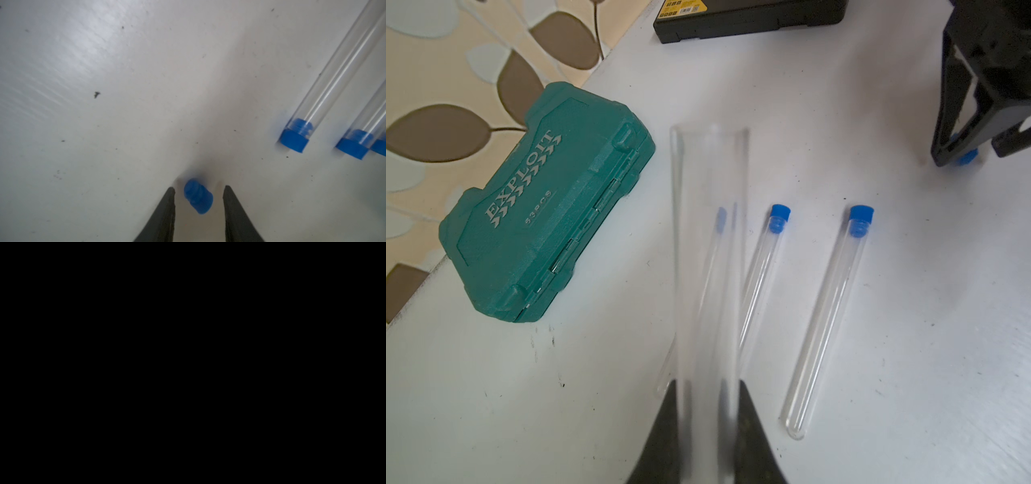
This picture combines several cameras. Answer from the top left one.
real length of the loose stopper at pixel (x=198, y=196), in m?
0.025 m
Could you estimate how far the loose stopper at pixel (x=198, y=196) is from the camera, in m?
0.099 m
